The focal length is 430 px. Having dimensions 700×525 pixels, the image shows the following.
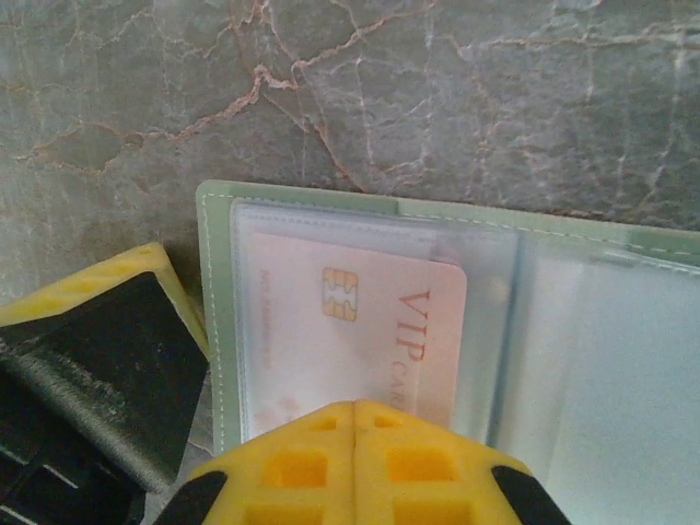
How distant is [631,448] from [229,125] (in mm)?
118

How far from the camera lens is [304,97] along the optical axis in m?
0.103

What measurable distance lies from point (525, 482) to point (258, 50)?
0.108 m

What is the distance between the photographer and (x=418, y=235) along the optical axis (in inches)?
3.56

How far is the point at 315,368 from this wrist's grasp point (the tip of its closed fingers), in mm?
21

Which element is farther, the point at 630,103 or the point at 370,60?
the point at 370,60

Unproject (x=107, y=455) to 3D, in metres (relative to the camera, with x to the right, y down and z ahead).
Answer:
(-0.058, 0.046, 0.099)

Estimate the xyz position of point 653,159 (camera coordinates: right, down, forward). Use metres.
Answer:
(0.049, -0.016, 0.070)

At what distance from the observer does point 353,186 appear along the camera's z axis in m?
0.101

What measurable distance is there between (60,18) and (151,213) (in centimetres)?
7.8

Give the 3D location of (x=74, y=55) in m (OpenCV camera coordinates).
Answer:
(-0.099, -0.072, 0.149)

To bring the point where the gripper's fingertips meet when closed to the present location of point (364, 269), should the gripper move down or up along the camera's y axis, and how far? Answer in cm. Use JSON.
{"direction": "up", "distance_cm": 3.3}

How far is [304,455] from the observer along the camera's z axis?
7.1cm

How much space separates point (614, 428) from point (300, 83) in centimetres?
9.8

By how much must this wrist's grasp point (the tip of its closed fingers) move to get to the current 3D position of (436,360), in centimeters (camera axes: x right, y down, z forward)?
(1.7, -1.3, -0.1)

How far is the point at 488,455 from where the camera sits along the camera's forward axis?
0.218 ft

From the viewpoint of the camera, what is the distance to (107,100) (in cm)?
14.5

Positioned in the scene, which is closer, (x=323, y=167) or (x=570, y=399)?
(x=570, y=399)

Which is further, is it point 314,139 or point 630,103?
point 314,139

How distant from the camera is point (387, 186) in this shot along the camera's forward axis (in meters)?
0.096

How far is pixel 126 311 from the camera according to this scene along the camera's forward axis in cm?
9.9

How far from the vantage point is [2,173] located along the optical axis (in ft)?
0.651

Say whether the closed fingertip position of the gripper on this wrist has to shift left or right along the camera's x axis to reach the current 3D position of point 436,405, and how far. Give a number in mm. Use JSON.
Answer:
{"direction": "right", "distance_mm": 18}

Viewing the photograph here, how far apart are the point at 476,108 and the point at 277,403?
0.300 feet

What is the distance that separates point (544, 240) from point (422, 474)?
0.047 meters
